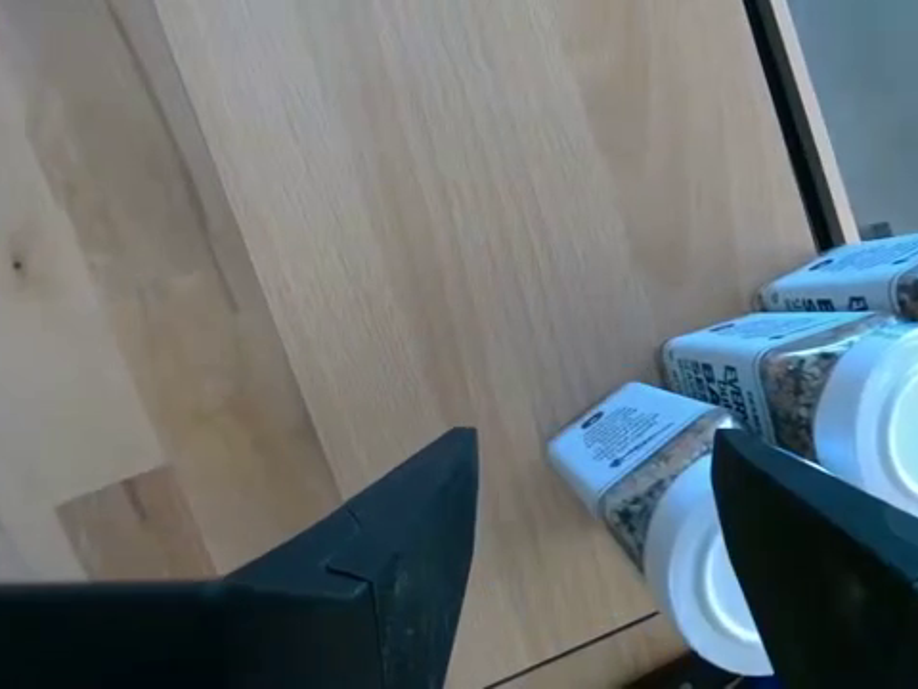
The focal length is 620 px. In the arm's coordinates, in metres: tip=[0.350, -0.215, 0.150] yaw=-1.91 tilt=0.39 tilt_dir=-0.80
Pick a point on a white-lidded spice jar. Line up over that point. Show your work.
White-lidded spice jar: at (894, 399)
Going straight down, the gripper lands at: (512, 397)
Error right in the picture ≈ 0.065 m
Error up in the picture ≈ 0.009 m
Picture right, in the arm's axes = (cos(yaw), sin(yaw)) = (cos(-1.91), sin(-1.91)) = (-0.333, -0.943)
Picture up, in the arm's axes = (-sin(yaw), cos(yaw)) = (0.943, -0.333)
Move = error right * picture right + error up * picture up = 0.065 * (-0.333, -0.943) + 0.009 * (0.943, -0.333) = (-0.013, -0.064) m
Goal = tip + move = (0.350, -0.215) + (-0.013, -0.064) = (0.337, -0.279) m
Distance to move = sqrt((-0.013)^2 + (-0.064)^2) = 0.065 m
Lined up before moving (within 0.02 m)? 0.065 >= 0.02, so no
